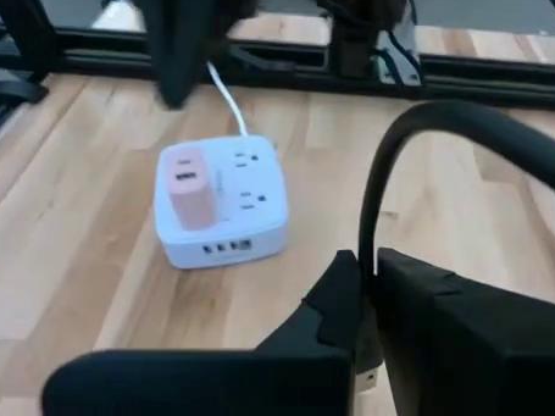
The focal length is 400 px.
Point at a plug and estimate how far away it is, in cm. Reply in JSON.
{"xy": [190, 194], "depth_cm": 26.0}
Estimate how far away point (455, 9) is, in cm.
230.3
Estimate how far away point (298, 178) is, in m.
0.382
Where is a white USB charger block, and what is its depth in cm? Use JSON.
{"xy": [217, 234], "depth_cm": 28.8}
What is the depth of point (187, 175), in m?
0.264
